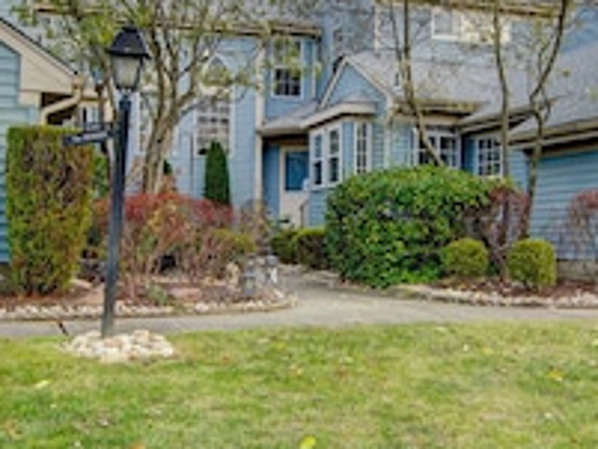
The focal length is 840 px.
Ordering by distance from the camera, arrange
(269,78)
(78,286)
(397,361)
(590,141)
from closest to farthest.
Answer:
(397,361) → (78,286) → (590,141) → (269,78)

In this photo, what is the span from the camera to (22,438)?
447cm

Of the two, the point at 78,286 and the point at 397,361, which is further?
the point at 78,286

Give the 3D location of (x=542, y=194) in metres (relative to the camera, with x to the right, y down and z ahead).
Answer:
(4.22, -0.51, 14.34)

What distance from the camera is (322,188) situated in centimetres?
1948

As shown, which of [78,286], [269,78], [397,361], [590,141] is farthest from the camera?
[269,78]

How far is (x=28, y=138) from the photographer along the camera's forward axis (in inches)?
352

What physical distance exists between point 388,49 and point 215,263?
891 centimetres

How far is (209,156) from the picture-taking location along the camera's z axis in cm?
2108

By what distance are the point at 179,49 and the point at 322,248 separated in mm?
4865

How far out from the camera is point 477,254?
11695 millimetres

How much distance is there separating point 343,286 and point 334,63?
914cm

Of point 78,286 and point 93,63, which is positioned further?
point 93,63

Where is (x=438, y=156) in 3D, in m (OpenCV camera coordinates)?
(2.78, -1.34, 16.47)

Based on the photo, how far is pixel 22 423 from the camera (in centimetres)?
471

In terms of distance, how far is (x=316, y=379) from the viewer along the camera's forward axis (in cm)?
583

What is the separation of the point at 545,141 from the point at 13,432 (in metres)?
11.1

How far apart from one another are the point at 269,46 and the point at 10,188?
23.2 feet

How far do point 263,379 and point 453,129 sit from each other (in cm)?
1245

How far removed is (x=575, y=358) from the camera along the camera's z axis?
655cm

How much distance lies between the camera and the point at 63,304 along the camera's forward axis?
910cm

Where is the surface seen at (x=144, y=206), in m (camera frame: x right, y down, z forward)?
(-1.72, -0.20, 9.63)

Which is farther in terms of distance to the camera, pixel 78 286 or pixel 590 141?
pixel 590 141
